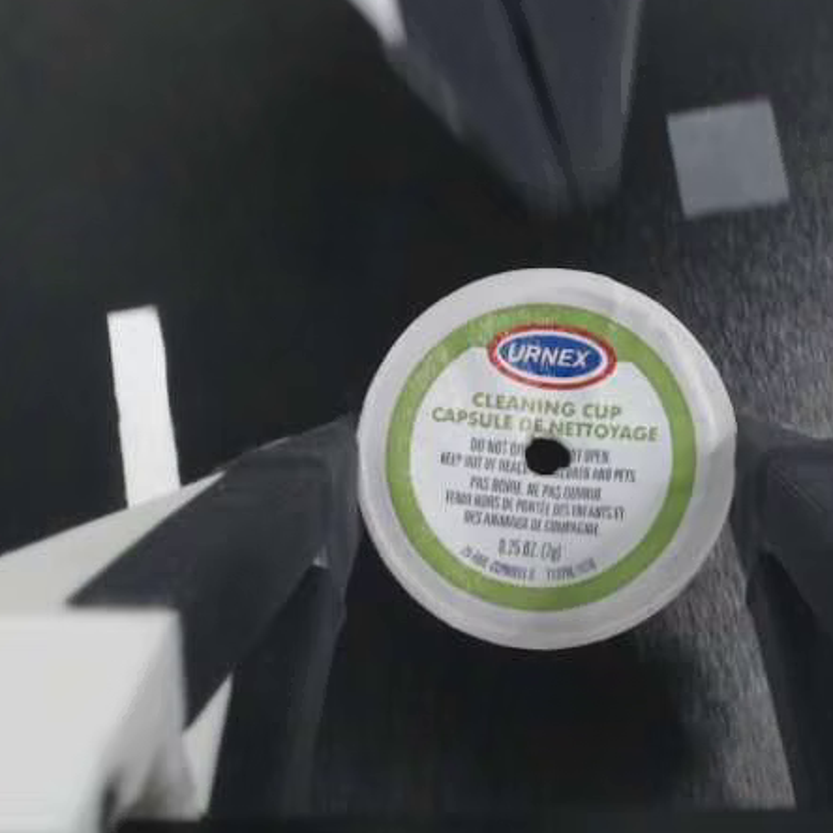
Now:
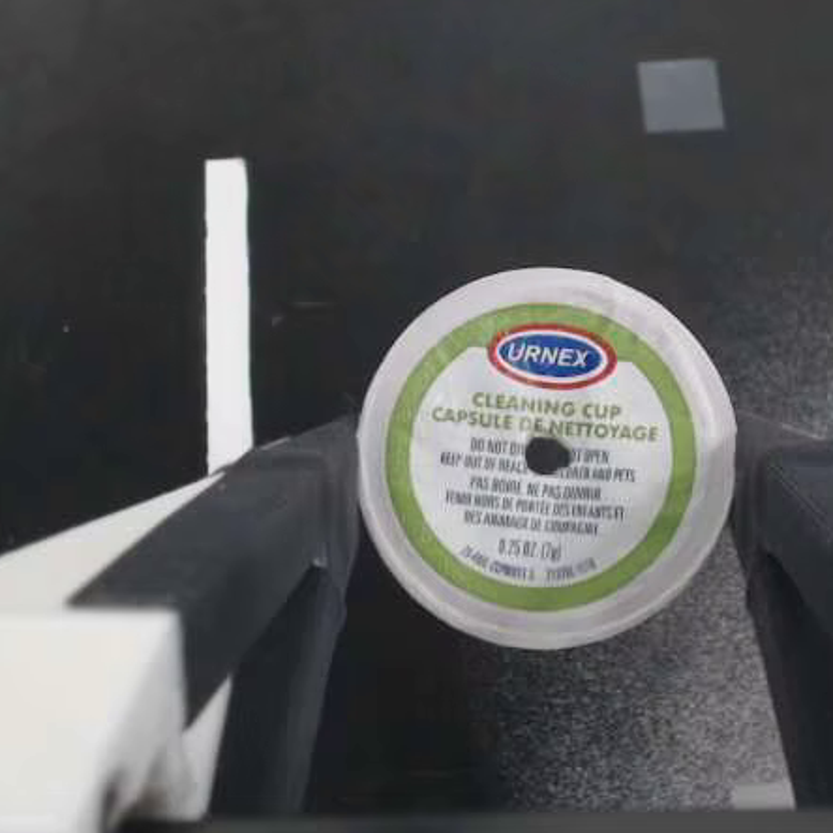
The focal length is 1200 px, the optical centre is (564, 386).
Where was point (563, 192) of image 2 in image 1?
hidden
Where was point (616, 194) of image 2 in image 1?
hidden
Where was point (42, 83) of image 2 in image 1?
out of view
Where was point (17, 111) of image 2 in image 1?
out of view
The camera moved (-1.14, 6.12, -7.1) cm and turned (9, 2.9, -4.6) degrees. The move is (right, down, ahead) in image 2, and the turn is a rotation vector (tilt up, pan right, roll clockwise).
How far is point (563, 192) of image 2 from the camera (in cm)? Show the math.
Match in image 1: hidden, so can't triangulate
Depth by eye ≈ 26.8 cm
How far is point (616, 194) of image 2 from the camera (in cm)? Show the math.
Match in image 1: hidden, so can't triangulate
Depth by eye ≈ 26.9 cm
